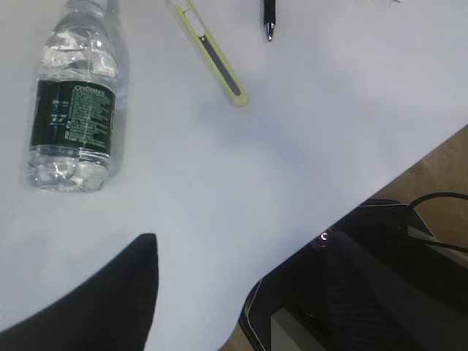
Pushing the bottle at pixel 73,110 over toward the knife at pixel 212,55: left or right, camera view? right
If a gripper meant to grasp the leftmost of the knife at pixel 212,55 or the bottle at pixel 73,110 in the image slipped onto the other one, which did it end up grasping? the knife
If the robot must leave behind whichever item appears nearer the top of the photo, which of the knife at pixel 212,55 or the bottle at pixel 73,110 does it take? the bottle
